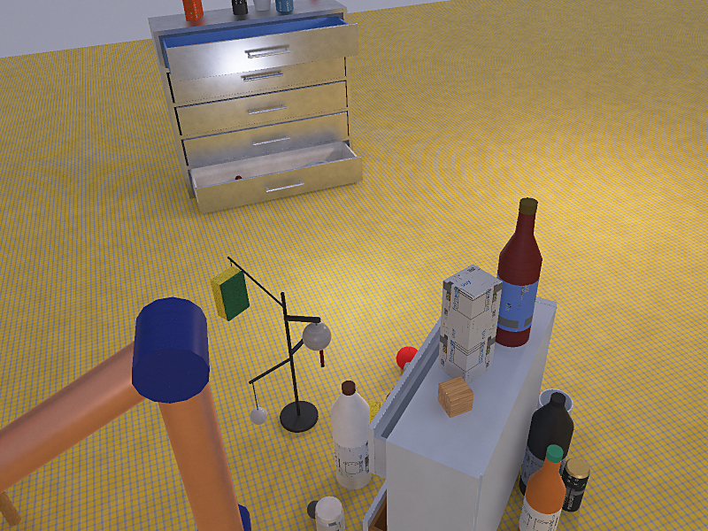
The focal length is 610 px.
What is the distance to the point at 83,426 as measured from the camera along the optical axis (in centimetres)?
85.1

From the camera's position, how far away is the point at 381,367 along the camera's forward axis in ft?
5.867

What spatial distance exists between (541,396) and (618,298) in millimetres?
642

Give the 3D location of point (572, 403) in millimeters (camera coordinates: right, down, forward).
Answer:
(546, 345, 1519)

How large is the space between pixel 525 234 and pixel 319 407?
2.815 feet

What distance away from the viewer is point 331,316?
1.988 m

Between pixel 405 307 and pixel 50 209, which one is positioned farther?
pixel 50 209

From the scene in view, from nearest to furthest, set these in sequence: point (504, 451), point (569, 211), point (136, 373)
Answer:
point (136, 373), point (504, 451), point (569, 211)

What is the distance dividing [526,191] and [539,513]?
1.656m

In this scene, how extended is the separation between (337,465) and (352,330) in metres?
0.561

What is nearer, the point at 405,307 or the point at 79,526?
the point at 79,526

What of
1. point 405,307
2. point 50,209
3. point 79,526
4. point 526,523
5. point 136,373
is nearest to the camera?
point 136,373

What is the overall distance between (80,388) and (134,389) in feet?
0.252

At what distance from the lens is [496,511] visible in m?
1.245

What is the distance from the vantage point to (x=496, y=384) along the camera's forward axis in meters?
1.101

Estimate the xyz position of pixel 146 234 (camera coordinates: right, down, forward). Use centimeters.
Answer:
(-83.8, -12.3, 244.9)

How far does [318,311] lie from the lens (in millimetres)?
2013

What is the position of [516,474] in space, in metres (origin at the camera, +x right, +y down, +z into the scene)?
(0.385, 0.496, 1.437)

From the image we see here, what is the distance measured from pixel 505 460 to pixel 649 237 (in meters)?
1.474

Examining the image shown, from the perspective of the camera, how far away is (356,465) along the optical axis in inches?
55.32

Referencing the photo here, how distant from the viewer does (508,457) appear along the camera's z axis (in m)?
1.194

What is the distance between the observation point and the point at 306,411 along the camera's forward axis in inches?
64.79

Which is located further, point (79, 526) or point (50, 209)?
point (50, 209)
